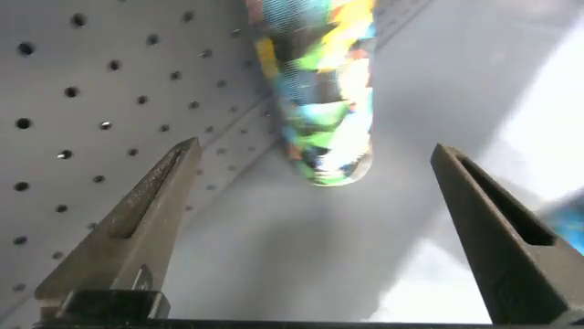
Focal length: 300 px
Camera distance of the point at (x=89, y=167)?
The point at (x=89, y=167) sits about 17.2 centimeters away.
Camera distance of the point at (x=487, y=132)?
The point at (x=487, y=132) sits about 27.1 centimeters away.
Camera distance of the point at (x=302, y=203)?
The point at (x=302, y=203) sits about 24.8 centimeters away.
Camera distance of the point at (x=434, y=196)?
The point at (x=434, y=196) sits about 23.8 centimeters away.
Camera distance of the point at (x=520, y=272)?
The point at (x=520, y=272) sits about 7.6 centimeters away.
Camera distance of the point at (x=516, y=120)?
The point at (x=516, y=120) sits about 27.6 centimeters away.
